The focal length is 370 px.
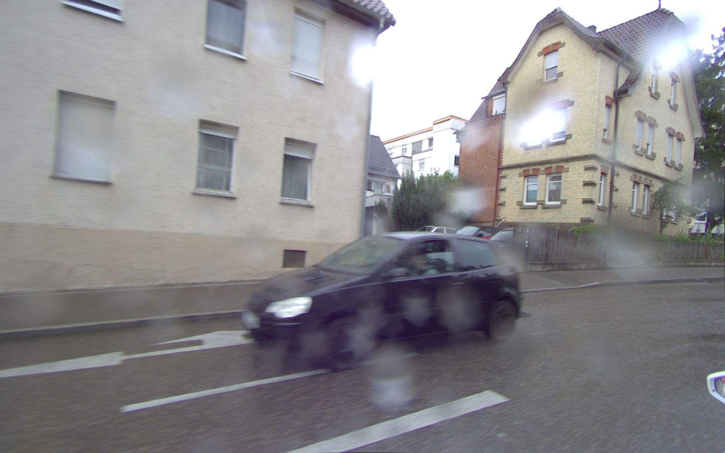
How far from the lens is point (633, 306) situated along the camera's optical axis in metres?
7.75

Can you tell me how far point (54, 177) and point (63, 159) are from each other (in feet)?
1.33

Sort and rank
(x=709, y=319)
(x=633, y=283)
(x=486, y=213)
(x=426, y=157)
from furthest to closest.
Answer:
1. (x=426, y=157)
2. (x=486, y=213)
3. (x=633, y=283)
4. (x=709, y=319)

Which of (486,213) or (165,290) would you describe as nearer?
(165,290)

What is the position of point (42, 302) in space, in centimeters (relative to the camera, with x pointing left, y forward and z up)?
(563, 647, -123)

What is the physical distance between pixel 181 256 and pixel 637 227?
21.7 meters

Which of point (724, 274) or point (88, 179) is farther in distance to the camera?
point (724, 274)

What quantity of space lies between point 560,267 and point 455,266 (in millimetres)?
10001

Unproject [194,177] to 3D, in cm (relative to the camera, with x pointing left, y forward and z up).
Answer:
(381, 829, 111)

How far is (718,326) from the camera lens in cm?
620

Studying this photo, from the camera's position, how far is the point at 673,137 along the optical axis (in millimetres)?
21765

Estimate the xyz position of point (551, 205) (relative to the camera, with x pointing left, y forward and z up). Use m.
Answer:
(-9.18, 18.33, 1.12)

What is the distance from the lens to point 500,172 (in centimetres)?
2088

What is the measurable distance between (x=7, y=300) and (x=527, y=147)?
806 inches

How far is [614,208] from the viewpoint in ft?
59.1

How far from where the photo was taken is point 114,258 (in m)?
7.11

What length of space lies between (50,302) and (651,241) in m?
20.5

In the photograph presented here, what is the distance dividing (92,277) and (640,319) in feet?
32.7

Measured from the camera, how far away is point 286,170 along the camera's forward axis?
30.9ft

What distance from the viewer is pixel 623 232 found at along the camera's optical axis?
60.4ft

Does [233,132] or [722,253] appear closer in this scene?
[233,132]

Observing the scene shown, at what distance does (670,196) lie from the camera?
19.2 metres

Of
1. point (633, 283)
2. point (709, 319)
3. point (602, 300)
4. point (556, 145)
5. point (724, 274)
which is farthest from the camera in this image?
point (556, 145)
